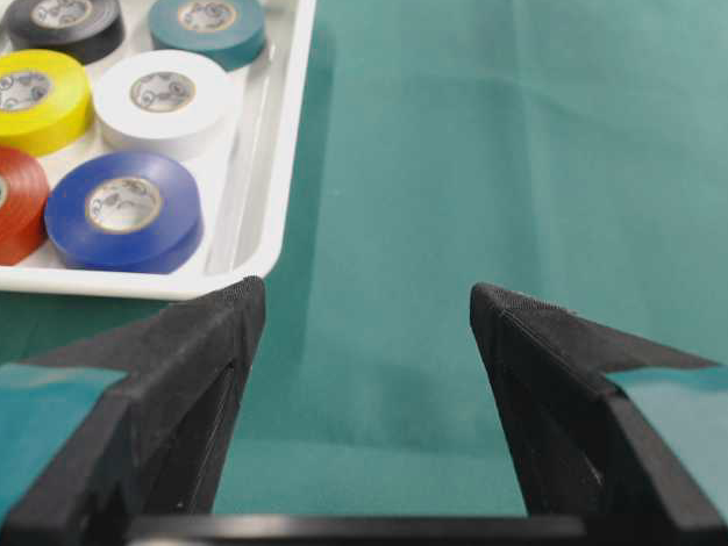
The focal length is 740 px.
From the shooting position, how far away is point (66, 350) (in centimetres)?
11.1

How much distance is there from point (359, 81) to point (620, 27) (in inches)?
7.71

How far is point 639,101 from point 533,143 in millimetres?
85

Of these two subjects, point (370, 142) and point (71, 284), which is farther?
point (370, 142)

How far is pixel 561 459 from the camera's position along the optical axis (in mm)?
128

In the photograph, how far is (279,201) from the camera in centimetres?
34.3

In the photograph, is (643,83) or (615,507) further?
(643,83)

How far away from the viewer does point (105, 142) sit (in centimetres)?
41.7

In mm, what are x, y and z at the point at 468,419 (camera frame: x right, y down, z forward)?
(46, 65, 327)

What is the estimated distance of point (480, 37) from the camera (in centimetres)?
50.3

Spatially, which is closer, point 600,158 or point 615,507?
point 615,507

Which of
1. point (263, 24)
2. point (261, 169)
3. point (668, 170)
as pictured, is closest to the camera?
point (261, 169)

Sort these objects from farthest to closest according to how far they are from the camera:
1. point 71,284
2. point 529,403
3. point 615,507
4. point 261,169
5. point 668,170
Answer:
point 668,170 > point 261,169 > point 71,284 > point 529,403 > point 615,507

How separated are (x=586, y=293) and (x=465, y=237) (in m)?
0.07

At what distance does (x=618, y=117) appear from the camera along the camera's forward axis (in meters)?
0.46

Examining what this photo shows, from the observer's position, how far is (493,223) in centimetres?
40.0

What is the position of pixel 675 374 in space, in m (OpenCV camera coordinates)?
(0.042, 0.014, 0.101)

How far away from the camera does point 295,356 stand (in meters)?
0.34

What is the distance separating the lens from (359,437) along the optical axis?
1.048 ft

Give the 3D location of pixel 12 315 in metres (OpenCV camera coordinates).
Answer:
(-0.166, 0.020, 0.347)

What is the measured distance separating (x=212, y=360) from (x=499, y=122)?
361 mm

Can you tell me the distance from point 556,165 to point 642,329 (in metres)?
0.12

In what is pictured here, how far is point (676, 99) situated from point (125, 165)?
1.114ft
